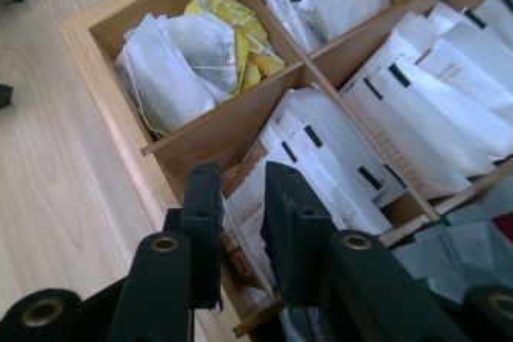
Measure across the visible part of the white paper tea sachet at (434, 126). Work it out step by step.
True size: about 4.7 cm
Edges: (386, 70), (477, 175)
Size in pixels = sqrt((477 - 386)^2 + (175 - 70)^2) = 139 px
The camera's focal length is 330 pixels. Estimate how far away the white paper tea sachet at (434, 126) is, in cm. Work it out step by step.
Depth = focal length * true size / size in pixels = 330 * 4.7 / 139 = 11.2 cm
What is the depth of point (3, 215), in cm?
21.1
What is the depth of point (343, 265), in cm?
6.2
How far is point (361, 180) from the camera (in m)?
0.117
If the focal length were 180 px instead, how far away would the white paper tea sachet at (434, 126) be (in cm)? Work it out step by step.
Depth = focal length * true size / size in pixels = 180 * 4.7 / 139 = 6.1 cm
